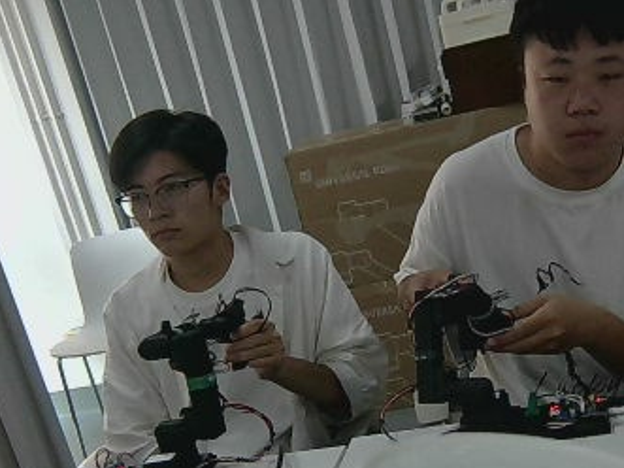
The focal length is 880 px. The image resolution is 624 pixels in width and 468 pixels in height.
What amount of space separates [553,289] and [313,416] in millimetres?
468

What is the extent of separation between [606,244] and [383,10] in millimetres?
2034

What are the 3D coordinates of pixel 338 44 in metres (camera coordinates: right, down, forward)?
(0.101, -0.691, 3.283)

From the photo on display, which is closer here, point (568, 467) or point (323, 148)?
point (568, 467)

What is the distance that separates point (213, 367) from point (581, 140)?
617mm

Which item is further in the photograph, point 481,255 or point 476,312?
point 481,255

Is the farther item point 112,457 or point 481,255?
point 481,255

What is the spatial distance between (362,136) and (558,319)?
1.65 metres

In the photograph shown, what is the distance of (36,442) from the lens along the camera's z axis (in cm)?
46.1

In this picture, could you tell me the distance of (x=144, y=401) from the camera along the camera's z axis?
1578 mm

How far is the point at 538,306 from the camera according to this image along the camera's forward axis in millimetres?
1381

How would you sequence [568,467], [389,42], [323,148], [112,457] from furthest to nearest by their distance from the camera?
[389,42] > [323,148] > [112,457] > [568,467]

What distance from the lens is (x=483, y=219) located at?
1.43 m

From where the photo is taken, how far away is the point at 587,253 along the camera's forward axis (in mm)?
1375

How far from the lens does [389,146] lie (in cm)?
290.1

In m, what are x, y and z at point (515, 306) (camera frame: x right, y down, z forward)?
(0.337, 0.119, 1.426)

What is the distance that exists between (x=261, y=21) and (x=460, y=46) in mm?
880

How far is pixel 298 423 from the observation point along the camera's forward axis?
4.918 feet

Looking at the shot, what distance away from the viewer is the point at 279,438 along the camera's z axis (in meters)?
1.49

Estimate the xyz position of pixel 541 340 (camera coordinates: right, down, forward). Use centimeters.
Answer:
(36.0, 16.6, 134.1)

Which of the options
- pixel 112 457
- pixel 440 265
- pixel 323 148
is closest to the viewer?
pixel 112 457

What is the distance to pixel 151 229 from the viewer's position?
5.380 ft

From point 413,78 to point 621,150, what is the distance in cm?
198.6
